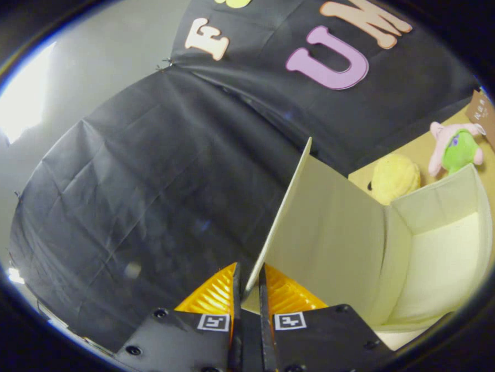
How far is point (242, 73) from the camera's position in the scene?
765mm

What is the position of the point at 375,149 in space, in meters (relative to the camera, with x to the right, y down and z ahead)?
(0.607, -0.203, 0.692)

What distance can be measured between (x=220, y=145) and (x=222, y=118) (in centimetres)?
19.6

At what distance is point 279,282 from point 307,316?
0.154 feet

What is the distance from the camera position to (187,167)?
2.201 ft

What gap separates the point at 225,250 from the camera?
58.6 cm

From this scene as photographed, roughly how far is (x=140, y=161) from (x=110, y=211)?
25.0 cm

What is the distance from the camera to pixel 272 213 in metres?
0.704

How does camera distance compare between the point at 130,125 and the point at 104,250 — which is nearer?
the point at 104,250

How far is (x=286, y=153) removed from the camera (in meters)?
0.831

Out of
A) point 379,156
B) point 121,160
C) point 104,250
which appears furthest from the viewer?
point 379,156

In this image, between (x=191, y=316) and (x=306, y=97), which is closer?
(x=191, y=316)

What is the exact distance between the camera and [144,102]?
72.7cm

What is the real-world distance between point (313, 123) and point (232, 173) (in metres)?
0.479

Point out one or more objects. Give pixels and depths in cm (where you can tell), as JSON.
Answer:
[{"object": "lid", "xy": [331, 230]}, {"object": "yellow plush", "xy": [394, 178], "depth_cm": 37.5}, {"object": "tan tabletop", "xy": [493, 178]}, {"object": "open box", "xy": [446, 248]}, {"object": "pink-green toy", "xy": [455, 147]}]

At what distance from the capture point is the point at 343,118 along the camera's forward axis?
68.7cm

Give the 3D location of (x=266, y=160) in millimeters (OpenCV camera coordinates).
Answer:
(88, -132, 816)

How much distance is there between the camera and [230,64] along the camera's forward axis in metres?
0.747
